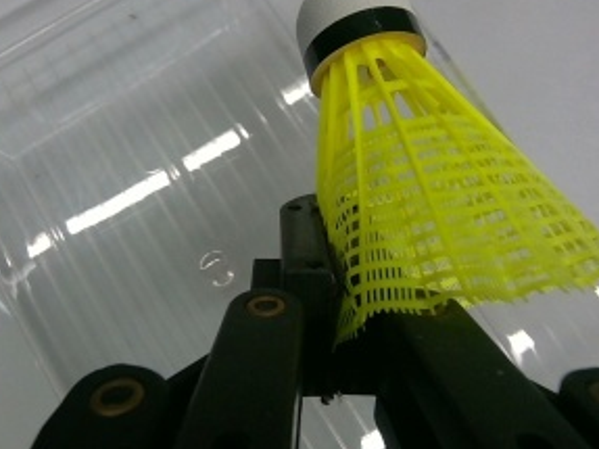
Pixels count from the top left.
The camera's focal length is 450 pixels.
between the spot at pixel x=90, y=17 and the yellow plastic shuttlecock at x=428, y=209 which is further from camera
spot at pixel x=90, y=17
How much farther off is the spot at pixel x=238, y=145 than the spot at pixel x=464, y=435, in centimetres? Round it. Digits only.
13
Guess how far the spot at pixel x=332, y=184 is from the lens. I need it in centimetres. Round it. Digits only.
9
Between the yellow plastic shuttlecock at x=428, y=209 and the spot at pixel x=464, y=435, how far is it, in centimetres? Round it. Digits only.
4
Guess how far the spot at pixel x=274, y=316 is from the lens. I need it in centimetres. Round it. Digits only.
7
